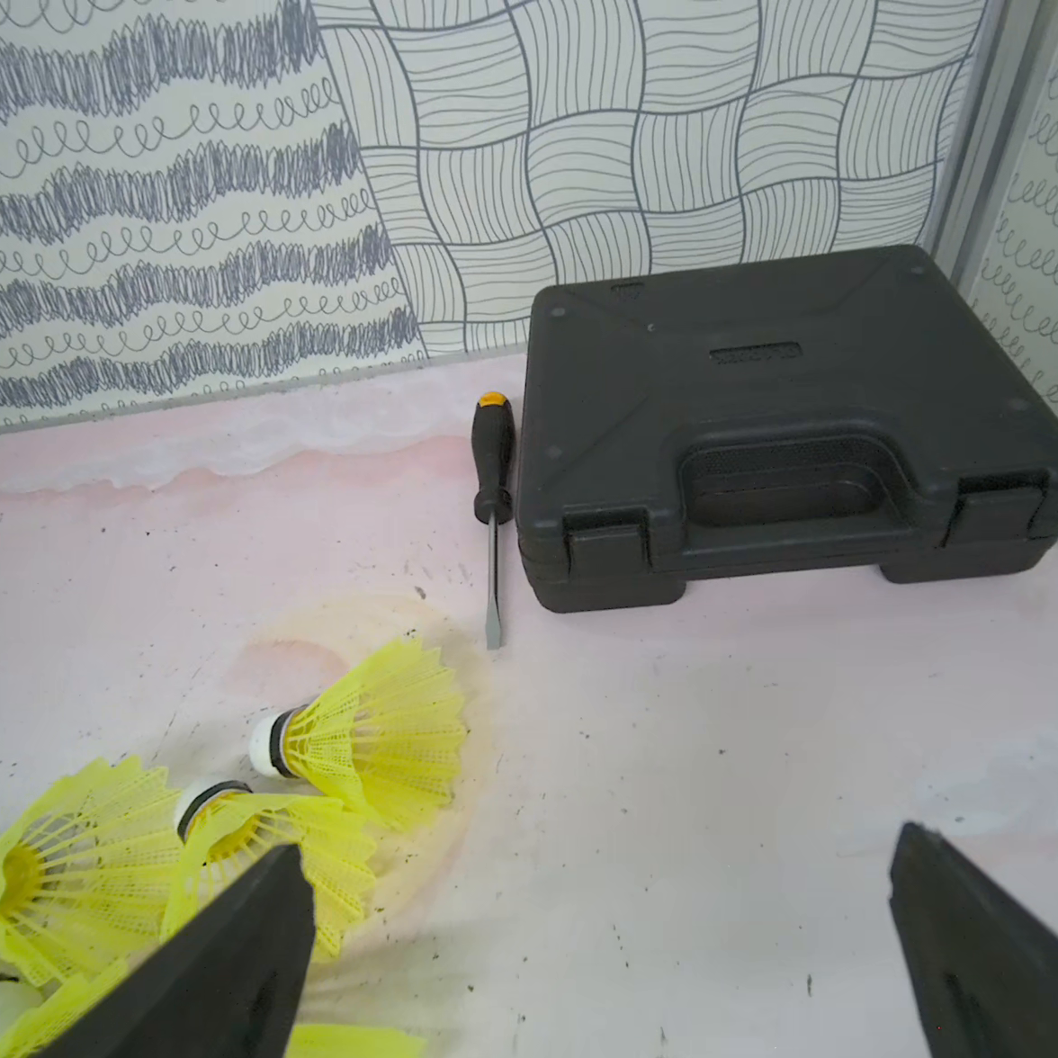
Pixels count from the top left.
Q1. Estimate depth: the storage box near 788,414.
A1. 265 mm

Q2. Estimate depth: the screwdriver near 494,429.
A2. 344 mm

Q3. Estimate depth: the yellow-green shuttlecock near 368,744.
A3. 204 mm

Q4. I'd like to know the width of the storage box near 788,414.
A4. 222 mm

